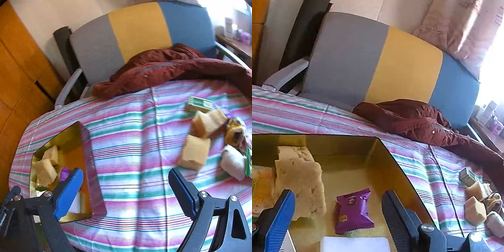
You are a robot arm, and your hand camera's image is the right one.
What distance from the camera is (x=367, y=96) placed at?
1.033 meters

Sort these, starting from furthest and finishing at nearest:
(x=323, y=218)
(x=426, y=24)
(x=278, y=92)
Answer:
1. (x=426, y=24)
2. (x=278, y=92)
3. (x=323, y=218)

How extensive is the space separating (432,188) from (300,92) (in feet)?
2.965

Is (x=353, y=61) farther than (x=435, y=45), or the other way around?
(x=435, y=45)

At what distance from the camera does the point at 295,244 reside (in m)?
0.176

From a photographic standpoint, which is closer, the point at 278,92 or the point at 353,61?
the point at 278,92

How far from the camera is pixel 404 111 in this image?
0.628 m

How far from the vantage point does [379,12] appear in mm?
1081

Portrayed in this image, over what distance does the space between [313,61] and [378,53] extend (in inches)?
14.65

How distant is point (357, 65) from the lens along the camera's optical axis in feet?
3.196

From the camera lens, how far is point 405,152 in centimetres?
48.0

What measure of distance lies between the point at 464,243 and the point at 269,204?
0.743ft

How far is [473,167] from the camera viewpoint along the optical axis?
0.617 m

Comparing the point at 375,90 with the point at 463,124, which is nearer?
the point at 375,90

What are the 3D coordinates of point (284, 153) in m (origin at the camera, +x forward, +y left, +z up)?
(0.256, 0.150, -0.043)

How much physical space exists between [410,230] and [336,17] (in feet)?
3.614

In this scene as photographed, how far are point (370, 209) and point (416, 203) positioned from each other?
0.259 ft

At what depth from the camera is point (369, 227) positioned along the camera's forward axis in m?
0.216

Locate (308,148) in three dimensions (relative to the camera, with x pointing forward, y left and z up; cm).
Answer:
(31.3, 12.9, -4.1)

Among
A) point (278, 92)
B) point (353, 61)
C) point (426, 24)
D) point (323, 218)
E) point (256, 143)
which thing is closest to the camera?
point (323, 218)

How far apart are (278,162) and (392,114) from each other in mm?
368

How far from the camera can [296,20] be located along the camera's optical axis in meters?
0.912

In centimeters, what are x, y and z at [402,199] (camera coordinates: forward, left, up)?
(29.9, -4.9, -12.9)
